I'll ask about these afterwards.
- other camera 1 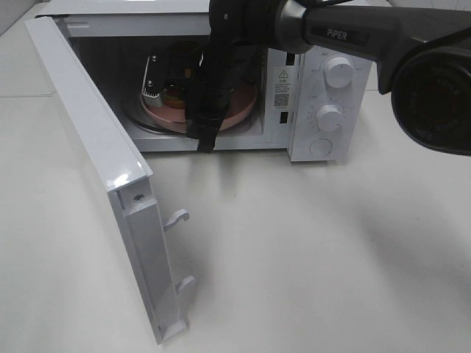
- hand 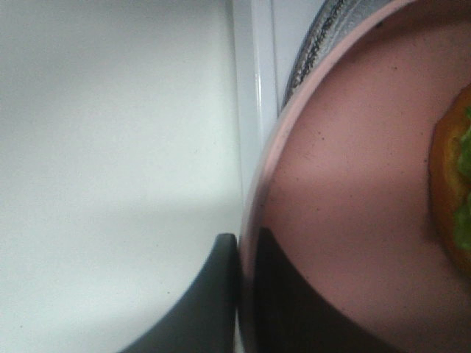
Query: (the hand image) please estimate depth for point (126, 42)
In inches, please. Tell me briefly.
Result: Its depth is about 6.9 inches.
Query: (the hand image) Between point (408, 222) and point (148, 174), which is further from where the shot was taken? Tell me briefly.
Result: Point (148, 174).
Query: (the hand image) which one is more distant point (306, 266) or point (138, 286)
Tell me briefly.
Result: Looks like point (138, 286).
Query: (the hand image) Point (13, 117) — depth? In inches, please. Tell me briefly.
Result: 6.5 inches or so.
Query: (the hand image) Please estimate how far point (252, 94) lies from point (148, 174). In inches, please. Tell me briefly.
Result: Close to 2.6 inches.
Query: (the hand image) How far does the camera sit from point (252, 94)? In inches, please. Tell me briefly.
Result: Estimated at 5.8 inches.
